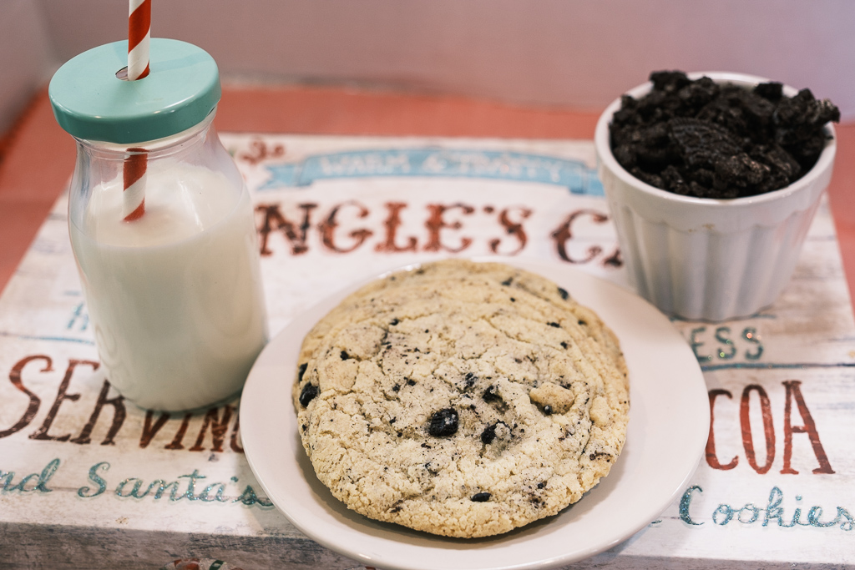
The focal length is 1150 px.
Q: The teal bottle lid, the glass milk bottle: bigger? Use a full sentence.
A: Going by longest dimension, the larger of the teal bottle lid and the glass milk bottle is the glass milk bottle.
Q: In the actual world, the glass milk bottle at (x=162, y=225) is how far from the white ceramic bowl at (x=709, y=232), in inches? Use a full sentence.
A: The segment joining the glass milk bottle at (x=162, y=225) and the white ceramic bowl at (x=709, y=232) has a length of 8.0 inches.
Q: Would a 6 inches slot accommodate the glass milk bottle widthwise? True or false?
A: True
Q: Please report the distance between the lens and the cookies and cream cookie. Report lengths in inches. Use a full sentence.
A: The cookies and cream cookie sits 15.1 inches from the camera.
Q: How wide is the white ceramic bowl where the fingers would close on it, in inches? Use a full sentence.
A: Measured across, the white ceramic bowl comes to 3.8 inches.
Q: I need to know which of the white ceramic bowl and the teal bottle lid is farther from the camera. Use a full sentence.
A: Of the white ceramic bowl and the teal bottle lid, the one farther from the camera is the white ceramic bowl.
